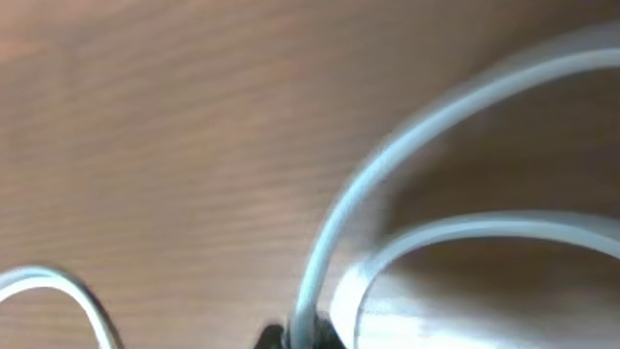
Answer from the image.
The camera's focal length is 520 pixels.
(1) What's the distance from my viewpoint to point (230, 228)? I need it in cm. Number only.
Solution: 14.7
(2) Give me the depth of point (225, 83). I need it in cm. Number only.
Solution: 14.5
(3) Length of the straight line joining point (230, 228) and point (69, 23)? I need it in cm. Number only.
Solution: 9.2
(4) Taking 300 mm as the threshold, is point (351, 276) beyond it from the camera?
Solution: No
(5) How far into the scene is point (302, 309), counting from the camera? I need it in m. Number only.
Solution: 0.137
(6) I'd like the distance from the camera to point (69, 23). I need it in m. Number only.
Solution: 0.171
